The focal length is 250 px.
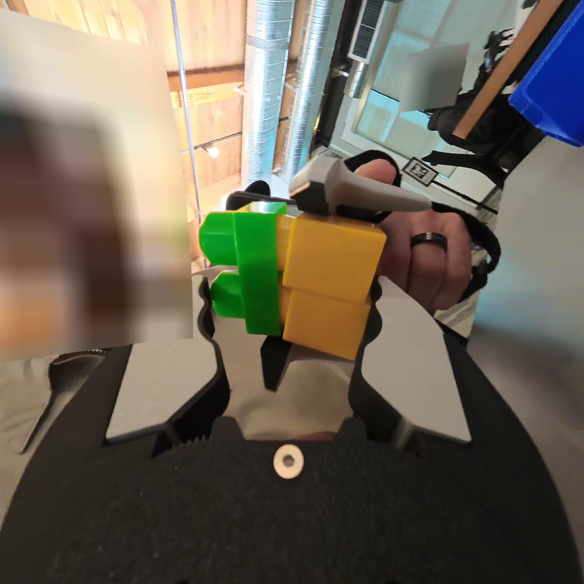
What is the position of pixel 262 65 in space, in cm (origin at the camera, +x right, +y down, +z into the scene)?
(-29.4, -222.1, 240.3)

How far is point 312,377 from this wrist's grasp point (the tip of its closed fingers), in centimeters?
19.3

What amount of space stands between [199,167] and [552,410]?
3.781 meters

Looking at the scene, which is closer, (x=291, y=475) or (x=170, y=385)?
(x=291, y=475)

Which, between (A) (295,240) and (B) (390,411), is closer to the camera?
(B) (390,411)

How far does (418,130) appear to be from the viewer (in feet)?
13.918

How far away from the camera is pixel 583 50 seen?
0.168 metres

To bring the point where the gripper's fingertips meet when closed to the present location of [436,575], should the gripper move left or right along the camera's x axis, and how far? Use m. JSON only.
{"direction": "right", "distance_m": 0.022}

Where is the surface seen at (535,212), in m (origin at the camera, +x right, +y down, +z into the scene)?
(0.294, -0.096, 0.296)

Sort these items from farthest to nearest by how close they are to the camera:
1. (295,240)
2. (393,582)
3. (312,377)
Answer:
(312,377) > (295,240) > (393,582)

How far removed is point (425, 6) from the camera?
3.453 meters

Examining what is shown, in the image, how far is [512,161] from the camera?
148.9 cm

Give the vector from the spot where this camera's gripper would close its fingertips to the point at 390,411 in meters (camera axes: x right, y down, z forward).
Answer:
(0.026, 0.040, -0.080)

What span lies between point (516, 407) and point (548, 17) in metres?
0.665

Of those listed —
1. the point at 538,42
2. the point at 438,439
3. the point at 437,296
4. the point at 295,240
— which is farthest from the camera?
the point at 538,42

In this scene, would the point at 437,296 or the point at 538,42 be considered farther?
the point at 538,42

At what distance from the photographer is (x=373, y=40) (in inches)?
130.99

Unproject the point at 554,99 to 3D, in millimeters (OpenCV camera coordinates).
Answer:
(199, -145, 185)

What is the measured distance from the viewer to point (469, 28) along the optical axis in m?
3.331

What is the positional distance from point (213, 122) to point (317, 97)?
4.546 ft

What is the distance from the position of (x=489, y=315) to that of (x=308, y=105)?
380.5 cm

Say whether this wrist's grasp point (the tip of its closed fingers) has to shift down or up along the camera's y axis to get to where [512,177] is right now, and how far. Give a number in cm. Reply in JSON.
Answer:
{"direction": "up", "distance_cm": 22.5}

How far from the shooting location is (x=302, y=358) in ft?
0.455

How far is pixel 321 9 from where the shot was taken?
2.487 m

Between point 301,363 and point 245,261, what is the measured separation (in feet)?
0.752

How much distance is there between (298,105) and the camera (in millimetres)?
3134

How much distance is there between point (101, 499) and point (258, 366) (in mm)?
263
